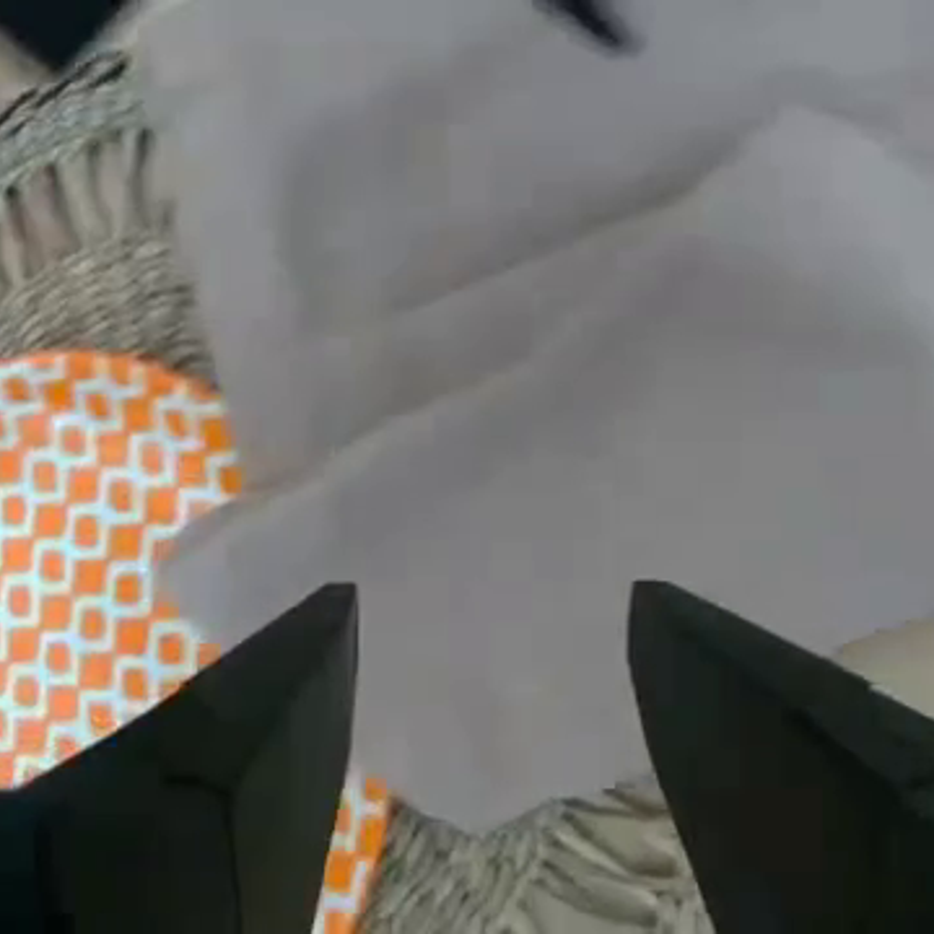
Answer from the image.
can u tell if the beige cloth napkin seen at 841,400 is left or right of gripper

right

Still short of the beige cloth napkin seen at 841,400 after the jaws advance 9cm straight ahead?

Yes.

